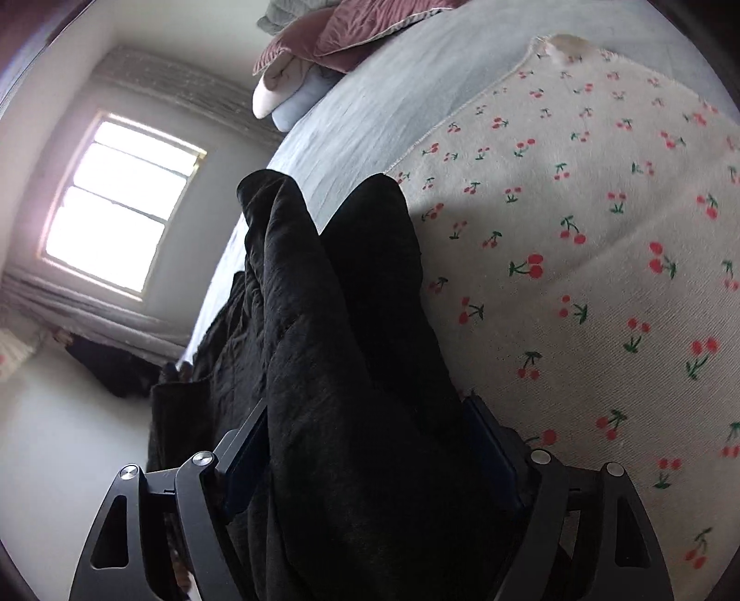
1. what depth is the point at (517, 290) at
approximately 0.119 m
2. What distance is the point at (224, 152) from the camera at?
approximately 1.955 m
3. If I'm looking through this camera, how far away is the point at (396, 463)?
approximately 0.077 m
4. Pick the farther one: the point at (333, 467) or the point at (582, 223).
the point at (582, 223)
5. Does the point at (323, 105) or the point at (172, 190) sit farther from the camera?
the point at (172, 190)
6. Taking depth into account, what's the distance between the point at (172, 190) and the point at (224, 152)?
approximately 0.567 m
